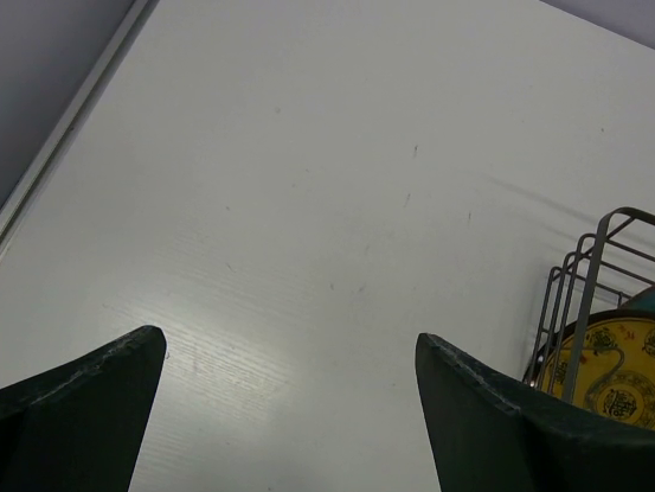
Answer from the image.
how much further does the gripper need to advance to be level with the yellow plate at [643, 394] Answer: It's 8 cm.
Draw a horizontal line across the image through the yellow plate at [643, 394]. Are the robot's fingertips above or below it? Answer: The robot's fingertips appear above the yellow plate at [643, 394] in the image.
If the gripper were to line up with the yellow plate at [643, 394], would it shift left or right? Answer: I'd say right.
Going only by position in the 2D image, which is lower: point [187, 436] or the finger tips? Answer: In the 2D image, point [187, 436] appears lower than the finger tips.
